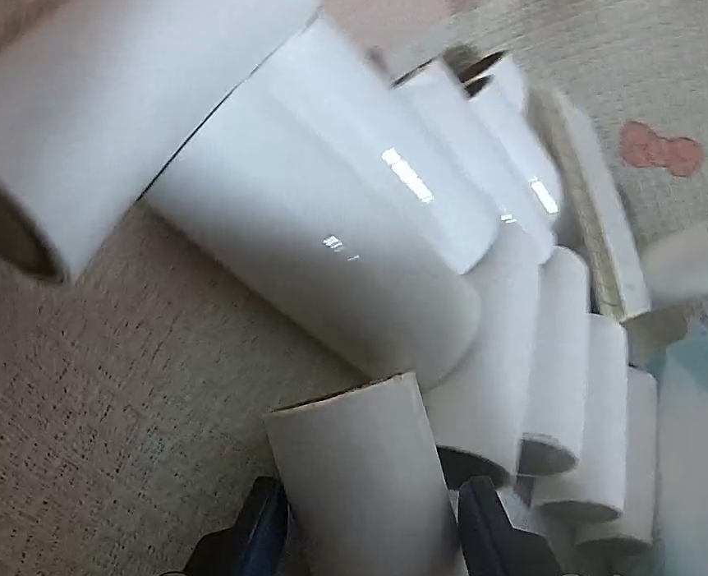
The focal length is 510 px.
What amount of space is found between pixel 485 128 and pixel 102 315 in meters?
0.168

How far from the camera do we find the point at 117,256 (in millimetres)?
119

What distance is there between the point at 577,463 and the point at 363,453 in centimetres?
11.3

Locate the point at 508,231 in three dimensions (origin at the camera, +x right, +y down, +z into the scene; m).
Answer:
(0.059, -0.023, 0.187)

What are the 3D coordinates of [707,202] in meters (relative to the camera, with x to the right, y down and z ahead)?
(0.238, -0.068, 0.280)

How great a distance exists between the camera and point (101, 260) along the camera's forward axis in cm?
11.5

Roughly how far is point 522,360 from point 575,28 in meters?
0.212

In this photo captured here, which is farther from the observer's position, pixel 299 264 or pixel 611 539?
pixel 611 539

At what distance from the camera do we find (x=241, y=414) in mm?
131

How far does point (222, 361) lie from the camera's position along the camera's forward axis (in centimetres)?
13.3

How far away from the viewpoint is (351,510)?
0.330 ft

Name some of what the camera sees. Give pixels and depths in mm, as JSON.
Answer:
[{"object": "white paper roll", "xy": [382, 537], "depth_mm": 99}]

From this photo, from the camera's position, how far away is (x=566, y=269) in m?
0.212

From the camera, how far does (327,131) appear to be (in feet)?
0.461

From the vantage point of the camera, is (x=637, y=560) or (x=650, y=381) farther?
(x=650, y=381)

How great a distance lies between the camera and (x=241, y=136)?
0.109 meters

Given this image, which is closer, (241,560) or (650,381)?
(241,560)

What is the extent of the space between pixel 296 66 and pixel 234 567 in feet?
0.408
